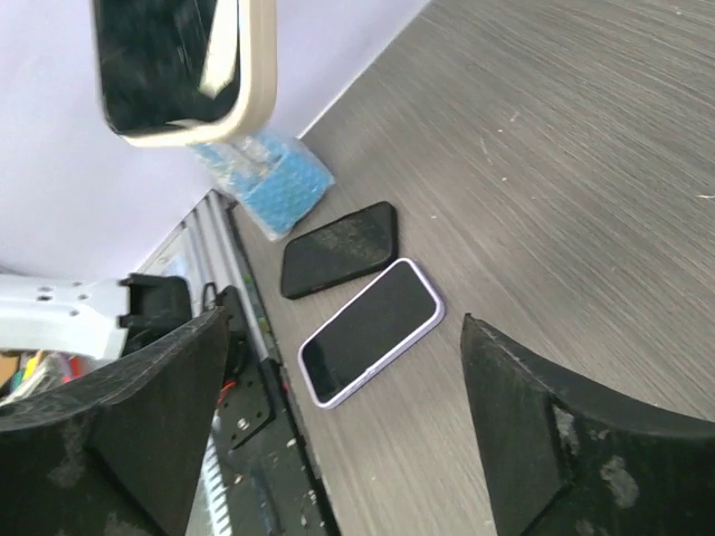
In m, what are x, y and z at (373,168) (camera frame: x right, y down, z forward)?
(0.018, -0.113, 0.548)

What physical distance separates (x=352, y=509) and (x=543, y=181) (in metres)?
0.316

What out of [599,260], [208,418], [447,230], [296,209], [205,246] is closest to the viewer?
[208,418]

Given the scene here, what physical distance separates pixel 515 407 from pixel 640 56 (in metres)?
0.413

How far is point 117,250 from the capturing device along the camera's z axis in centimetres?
76.5

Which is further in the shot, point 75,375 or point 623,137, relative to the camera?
point 75,375

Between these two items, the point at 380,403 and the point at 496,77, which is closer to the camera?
the point at 380,403

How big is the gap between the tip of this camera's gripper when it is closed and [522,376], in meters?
0.065

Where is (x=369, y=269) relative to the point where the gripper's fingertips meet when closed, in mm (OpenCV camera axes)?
(17, -16, 330)

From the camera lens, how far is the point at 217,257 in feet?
2.202

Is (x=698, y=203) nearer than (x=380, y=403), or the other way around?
(x=698, y=203)

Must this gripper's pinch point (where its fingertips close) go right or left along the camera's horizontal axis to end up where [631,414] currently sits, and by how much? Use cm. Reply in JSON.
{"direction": "right", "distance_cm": 4.6}

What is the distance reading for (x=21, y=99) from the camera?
0.577 meters

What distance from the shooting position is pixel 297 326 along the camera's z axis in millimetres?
521

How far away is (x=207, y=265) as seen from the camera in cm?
67.7

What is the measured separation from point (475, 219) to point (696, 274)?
174mm

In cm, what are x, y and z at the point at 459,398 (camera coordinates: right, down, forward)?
(8.0, 10.2, 37.7)

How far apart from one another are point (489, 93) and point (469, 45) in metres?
0.083

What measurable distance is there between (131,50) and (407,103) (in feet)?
1.452

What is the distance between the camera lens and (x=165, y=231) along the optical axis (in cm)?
77.6

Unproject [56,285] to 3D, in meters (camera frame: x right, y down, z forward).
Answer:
(-0.265, 0.015, 0.419)

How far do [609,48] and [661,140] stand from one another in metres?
0.113

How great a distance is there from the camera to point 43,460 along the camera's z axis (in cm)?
6.0

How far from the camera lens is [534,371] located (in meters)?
0.097

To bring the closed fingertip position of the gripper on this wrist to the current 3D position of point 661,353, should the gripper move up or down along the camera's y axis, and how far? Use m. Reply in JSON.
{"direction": "down", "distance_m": 0.037}

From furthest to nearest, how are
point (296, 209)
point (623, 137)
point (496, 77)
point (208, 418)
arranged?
point (296, 209)
point (496, 77)
point (623, 137)
point (208, 418)

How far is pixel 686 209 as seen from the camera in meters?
0.332
